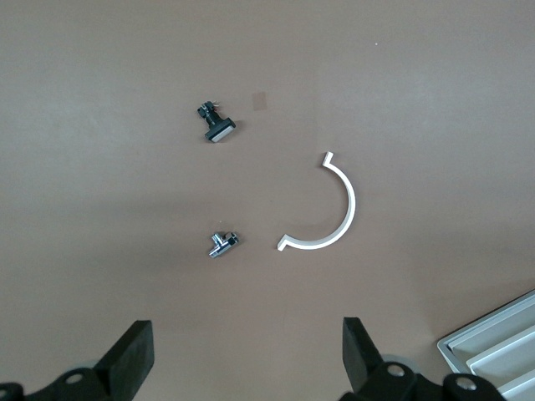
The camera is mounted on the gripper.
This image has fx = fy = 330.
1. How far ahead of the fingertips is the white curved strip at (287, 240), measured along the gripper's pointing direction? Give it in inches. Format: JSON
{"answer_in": 16.5}
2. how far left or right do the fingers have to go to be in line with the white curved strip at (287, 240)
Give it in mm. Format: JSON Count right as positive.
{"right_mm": 40}
